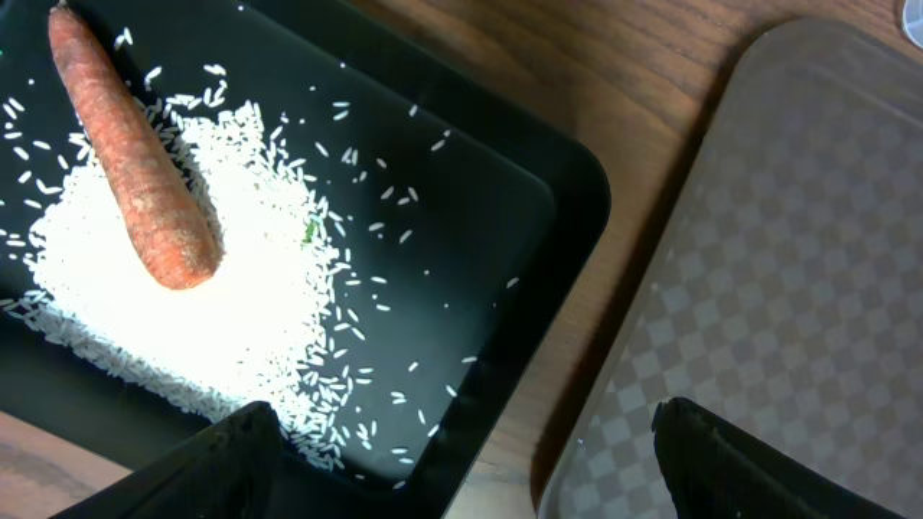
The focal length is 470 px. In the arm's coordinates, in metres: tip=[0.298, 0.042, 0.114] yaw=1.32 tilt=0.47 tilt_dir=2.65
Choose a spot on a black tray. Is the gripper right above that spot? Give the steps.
Black tray: at (511, 186)
Going straight down, the gripper lands at: (431, 332)
Error right in the picture ≈ 0.036 m
Error up in the picture ≈ 0.067 m
Picture right, in the arm's axes = (cos(yaw), sin(yaw)) = (cos(1.32), sin(1.32)) = (0.248, 0.969)
Picture up, in the arm's axes = (-sin(yaw), cos(yaw)) = (-0.969, 0.248)
Move = error right × picture right + error up × picture up = 0.036 × (0.248, 0.969) + 0.067 × (-0.969, 0.248) = (-0.056, 0.052) m
Goal = tip + move = (0.298, 0.042) + (-0.056, 0.052) = (0.242, 0.094) m
Distance to move = √((-0.056)² + 0.052²) = 0.076 m
Lined up (within 0.02 m)? 0.076 ≥ 0.02, so no
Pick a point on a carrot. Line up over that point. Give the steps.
Carrot: at (170, 237)
Going straight down, the gripper lands at: (431, 332)
Error right in the picture ≈ -0.100 m
Error up in the picture ≈ 0.040 m
Picture right, in the arm's axes = (cos(yaw), sin(yaw)) = (cos(1.32), sin(1.32)) = (0.248, 0.969)
Picture up, in the arm's axes = (-sin(yaw), cos(yaw)) = (-0.969, 0.248)
Move = error right × picture right + error up × picture up = -0.100 × (0.248, 0.969) + 0.040 × (-0.969, 0.248) = (-0.064, -0.087) m
Goal = tip + move = (0.298, 0.042) + (-0.064, -0.087) = (0.234, -0.045) m
Distance to move = √((-0.064)² + (-0.087)²) = 0.108 m
Lined up before the move (within 0.02 m)? 0.108 ≥ 0.02, so no
